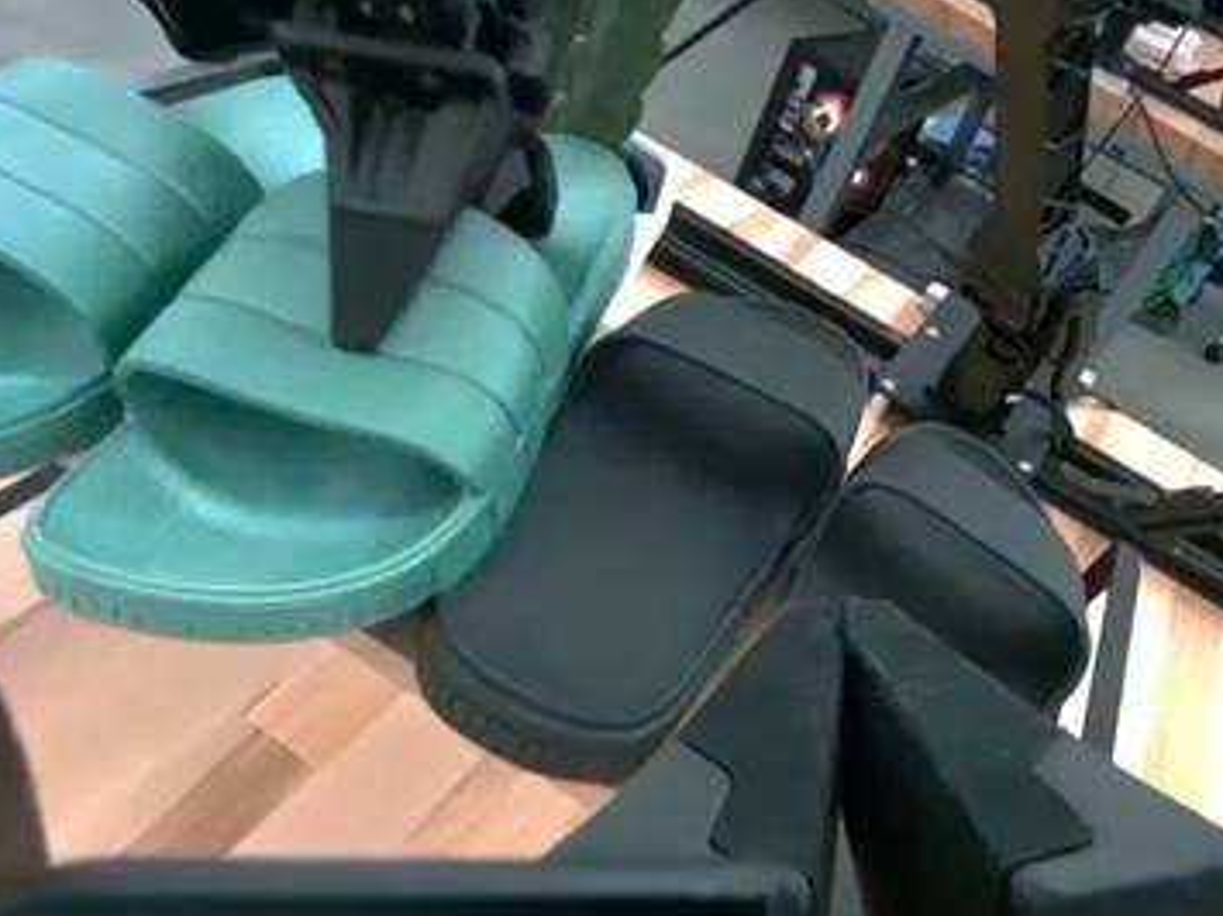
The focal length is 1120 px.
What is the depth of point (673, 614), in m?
0.320
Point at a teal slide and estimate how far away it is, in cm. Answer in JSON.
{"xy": [294, 497], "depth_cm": 30.2}
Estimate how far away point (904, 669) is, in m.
0.086
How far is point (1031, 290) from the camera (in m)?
0.711
